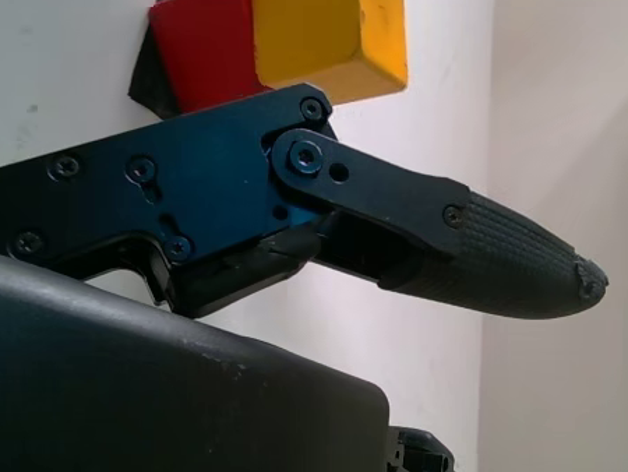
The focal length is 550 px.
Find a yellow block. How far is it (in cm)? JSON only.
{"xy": [327, 2], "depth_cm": 19.2}
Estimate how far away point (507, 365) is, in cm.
57.4
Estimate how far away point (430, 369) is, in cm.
46.7
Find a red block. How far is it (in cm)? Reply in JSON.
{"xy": [203, 30], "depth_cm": 21.6}
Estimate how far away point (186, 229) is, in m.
0.082
